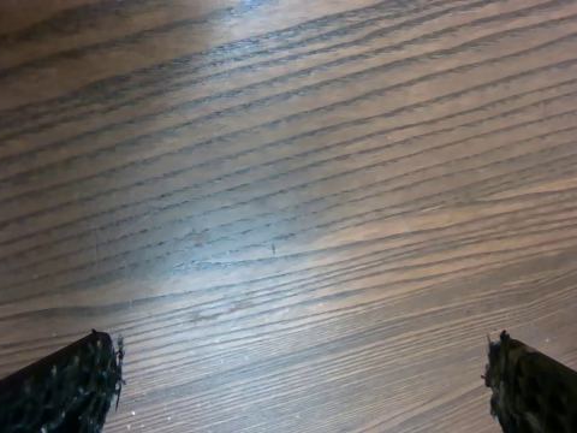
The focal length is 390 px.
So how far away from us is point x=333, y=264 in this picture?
Estimated at 19.4 cm.

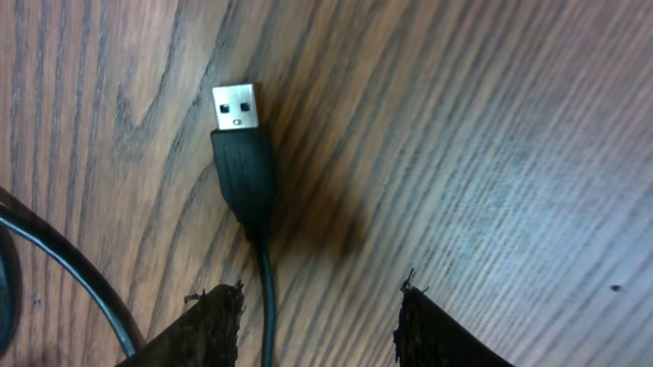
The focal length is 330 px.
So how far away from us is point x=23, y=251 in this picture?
Estimated at 11.5 cm.

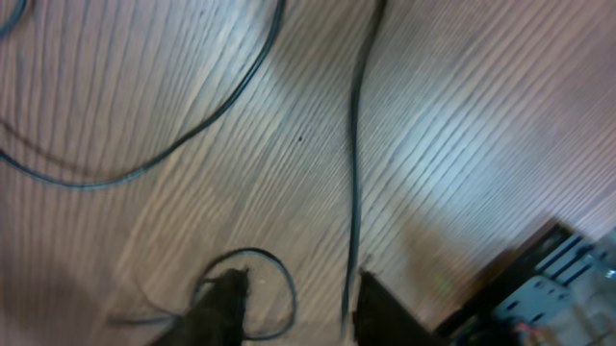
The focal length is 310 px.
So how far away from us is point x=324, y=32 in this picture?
Estimated at 22.6 cm.

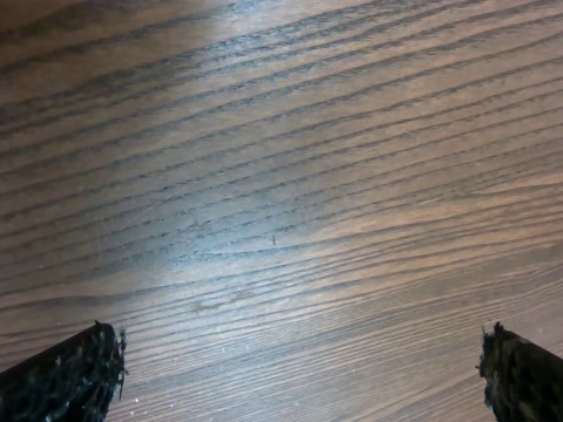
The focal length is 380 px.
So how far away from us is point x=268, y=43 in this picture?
Estimated at 13.8 cm.

